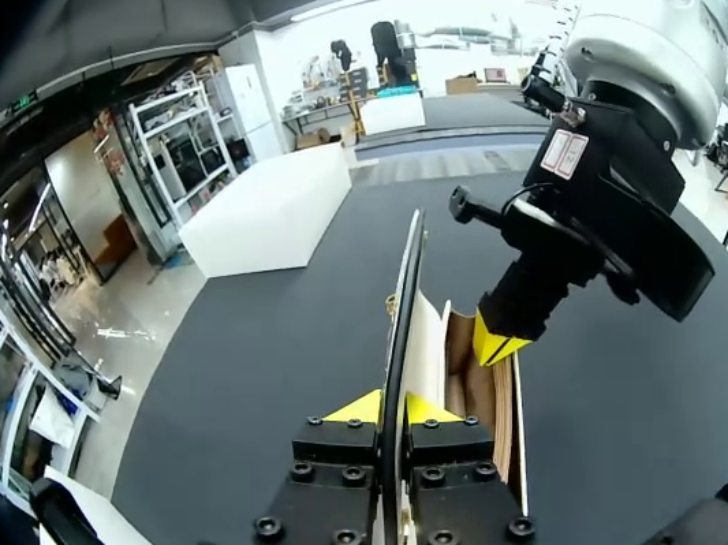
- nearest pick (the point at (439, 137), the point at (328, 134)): point at (439, 137)
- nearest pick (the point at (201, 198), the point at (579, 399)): point at (579, 399)
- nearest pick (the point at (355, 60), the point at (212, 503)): point at (212, 503)
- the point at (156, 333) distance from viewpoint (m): 2.03
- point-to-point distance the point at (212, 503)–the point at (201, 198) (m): 3.67
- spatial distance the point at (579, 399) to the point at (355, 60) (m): 5.68
